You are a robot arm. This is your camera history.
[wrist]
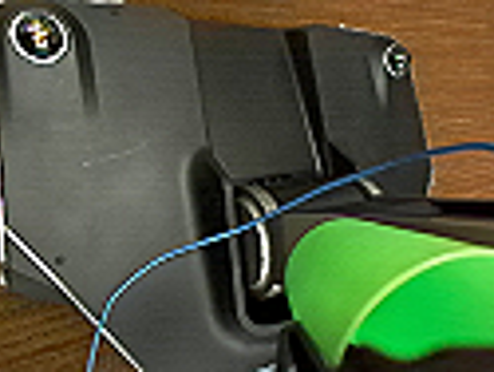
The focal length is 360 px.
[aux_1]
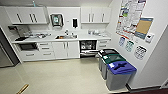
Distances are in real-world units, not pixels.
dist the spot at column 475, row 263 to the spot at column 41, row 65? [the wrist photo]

Straight line: 16 in.

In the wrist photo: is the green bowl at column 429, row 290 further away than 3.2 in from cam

yes

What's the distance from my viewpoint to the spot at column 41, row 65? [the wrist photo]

It's about 15 in away.

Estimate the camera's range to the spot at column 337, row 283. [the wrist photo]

It's 5 in away.

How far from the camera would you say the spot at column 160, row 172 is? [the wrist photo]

It's 16 in away.

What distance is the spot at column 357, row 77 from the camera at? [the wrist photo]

Around 23 in.

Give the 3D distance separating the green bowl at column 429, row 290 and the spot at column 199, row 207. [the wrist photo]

Around 12 in, point to point.

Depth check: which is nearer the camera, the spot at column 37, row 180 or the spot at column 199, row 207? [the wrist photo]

It looks like the spot at column 37, row 180 is nearer.

